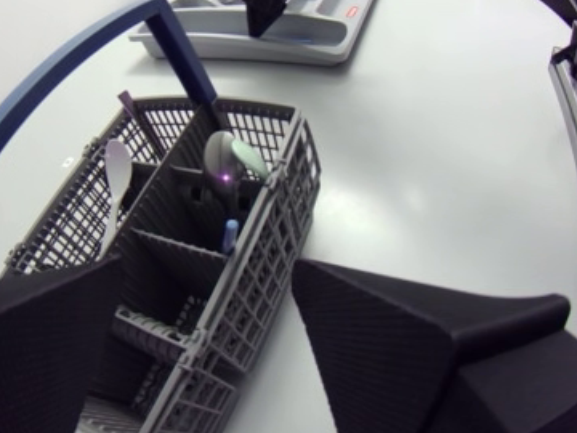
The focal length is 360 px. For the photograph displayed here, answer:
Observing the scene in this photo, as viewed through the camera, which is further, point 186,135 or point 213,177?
point 186,135

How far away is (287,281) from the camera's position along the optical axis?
0.894 ft

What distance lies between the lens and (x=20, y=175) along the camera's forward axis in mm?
428

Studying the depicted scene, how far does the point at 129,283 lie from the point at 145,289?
1.9 cm

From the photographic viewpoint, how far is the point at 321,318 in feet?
0.318

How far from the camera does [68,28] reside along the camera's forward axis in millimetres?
604

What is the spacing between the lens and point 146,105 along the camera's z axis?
0.265 meters

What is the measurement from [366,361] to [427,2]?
625 mm

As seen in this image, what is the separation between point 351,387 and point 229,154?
15.2cm

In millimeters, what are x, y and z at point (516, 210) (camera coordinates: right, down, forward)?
(212, 2, 286)

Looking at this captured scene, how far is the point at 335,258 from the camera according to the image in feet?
0.963

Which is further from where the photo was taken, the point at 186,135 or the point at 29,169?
the point at 29,169

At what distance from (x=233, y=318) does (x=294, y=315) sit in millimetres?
101

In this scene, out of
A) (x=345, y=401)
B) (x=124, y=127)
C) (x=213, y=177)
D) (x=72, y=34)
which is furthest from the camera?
(x=72, y=34)

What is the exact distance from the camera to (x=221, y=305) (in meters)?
0.165

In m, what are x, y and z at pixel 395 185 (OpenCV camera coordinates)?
(0.099, -0.026, 0.324)

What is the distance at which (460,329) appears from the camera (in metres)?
0.052

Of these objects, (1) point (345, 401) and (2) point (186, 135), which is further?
(2) point (186, 135)

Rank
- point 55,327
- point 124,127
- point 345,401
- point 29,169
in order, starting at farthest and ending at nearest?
1. point 29,169
2. point 124,127
3. point 345,401
4. point 55,327

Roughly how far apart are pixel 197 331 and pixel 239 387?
117mm

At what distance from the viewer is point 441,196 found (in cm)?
30.9

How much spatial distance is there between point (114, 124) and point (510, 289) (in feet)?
1.127

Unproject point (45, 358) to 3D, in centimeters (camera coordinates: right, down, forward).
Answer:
(-4.6, 3.1, 5.7)
